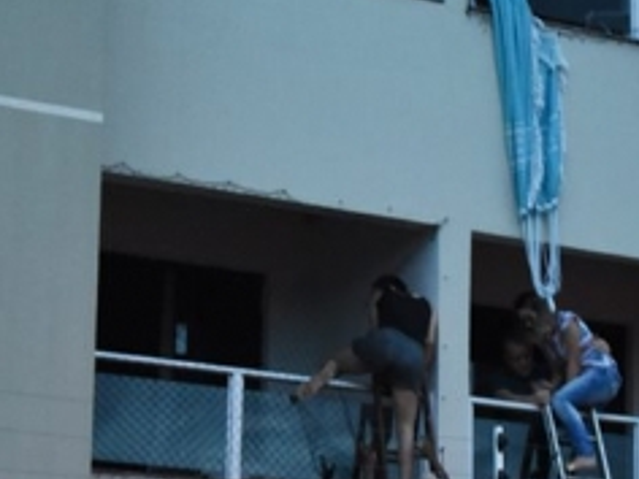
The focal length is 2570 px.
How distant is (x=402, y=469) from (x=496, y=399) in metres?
1.18

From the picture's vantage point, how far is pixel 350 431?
16234mm

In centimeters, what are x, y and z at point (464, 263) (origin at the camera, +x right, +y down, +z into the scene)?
(95, 16, 1677)

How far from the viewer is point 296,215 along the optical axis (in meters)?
18.1

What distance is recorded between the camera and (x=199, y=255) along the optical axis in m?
18.1

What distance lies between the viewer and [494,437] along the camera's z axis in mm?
16594

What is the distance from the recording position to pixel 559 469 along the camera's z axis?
16537 millimetres

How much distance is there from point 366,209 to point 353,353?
1.05 metres

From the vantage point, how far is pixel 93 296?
14780 mm

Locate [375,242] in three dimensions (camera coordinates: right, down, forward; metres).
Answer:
(0.38, 0.02, 17.48)

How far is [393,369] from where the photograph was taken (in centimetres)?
1586

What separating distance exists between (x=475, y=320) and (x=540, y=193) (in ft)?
6.40

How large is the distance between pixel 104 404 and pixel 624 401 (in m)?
5.35

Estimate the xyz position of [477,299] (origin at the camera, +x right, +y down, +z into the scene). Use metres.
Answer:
(1.16, 0.44, 18.79)

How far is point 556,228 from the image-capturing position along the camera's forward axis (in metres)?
17.1

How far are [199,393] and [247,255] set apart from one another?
101 inches

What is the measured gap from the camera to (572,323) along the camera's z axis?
16.8m
